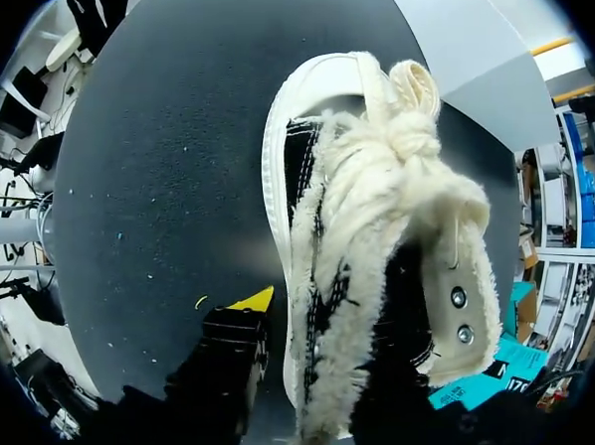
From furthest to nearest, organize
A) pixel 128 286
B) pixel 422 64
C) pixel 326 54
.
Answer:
pixel 422 64 → pixel 326 54 → pixel 128 286

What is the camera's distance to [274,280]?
126 millimetres

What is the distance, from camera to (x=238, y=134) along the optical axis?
121 mm

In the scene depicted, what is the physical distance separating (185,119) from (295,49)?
10.5cm

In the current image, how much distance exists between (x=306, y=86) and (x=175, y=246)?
11.5 centimetres

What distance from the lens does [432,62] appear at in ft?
0.534

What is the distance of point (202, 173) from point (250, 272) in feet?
0.219

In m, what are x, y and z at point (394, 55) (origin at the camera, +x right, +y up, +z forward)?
(0.105, 0.181, 0.155)

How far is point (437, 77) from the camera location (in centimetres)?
16.4

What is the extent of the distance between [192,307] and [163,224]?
54 mm

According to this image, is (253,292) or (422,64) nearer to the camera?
(253,292)

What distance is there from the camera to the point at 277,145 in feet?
0.298

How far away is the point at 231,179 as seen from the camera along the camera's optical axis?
0.394 ft

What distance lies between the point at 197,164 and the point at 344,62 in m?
0.103

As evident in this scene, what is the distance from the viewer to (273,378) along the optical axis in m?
0.126

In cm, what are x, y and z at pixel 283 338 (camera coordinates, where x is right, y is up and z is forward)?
(-1.0, -7.9, 12.7)

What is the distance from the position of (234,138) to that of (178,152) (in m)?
0.037

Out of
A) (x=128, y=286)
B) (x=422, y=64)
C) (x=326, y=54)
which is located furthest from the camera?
(x=422, y=64)

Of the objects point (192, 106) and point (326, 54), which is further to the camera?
point (326, 54)

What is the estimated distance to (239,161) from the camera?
0.397 feet

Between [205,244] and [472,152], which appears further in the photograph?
[472,152]

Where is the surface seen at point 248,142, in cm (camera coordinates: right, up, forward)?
(-3.1, 5.0, 12.2)

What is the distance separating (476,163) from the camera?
0.184 metres
